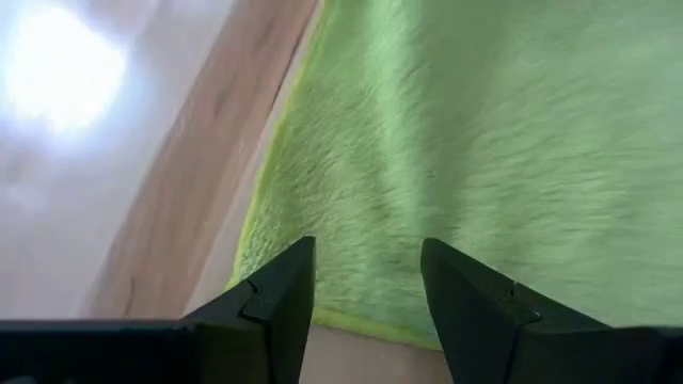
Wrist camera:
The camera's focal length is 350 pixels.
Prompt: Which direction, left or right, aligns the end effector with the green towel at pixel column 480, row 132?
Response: right

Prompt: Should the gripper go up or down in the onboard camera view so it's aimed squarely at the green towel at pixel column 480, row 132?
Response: up

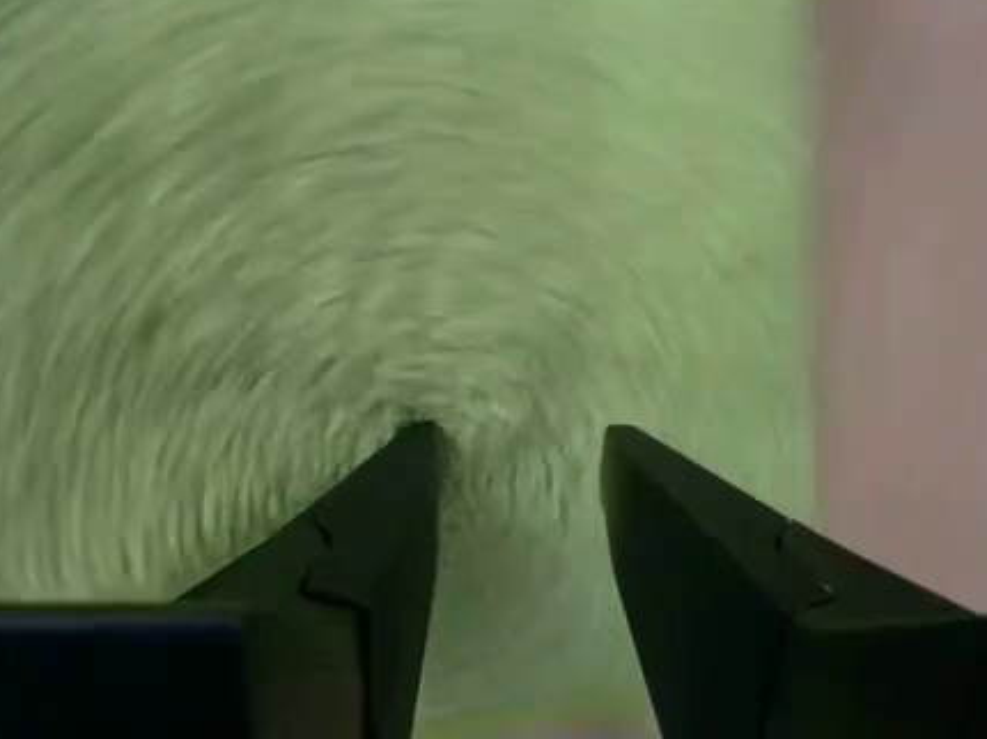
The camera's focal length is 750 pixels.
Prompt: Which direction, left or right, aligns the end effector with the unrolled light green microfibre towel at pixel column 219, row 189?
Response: left

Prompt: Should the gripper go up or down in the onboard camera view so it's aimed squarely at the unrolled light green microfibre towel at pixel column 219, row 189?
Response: up

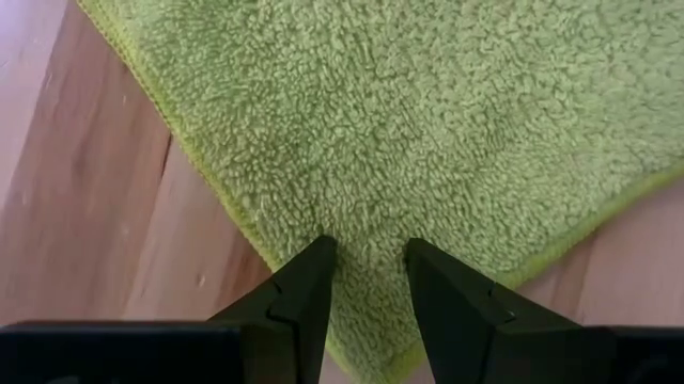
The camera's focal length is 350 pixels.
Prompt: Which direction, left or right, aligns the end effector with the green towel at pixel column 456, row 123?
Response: right

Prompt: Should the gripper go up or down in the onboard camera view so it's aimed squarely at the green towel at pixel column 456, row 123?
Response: up

